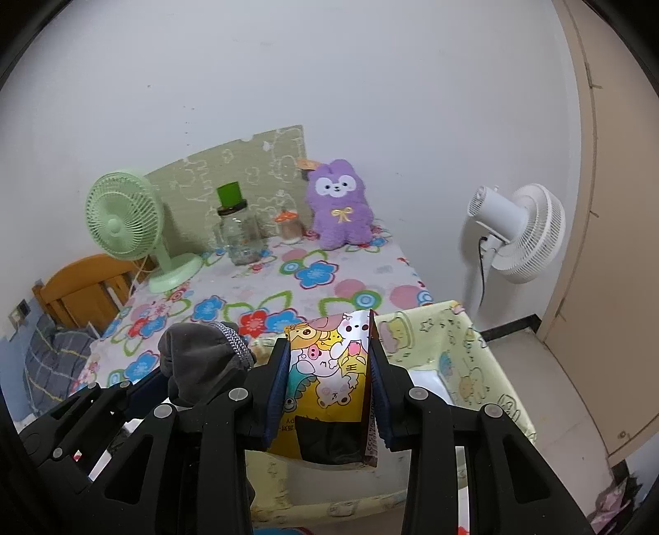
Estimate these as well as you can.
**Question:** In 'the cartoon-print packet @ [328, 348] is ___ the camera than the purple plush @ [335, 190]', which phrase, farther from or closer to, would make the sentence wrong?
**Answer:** Farther from

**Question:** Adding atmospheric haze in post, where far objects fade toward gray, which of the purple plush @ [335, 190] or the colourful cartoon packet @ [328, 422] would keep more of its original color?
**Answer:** The colourful cartoon packet

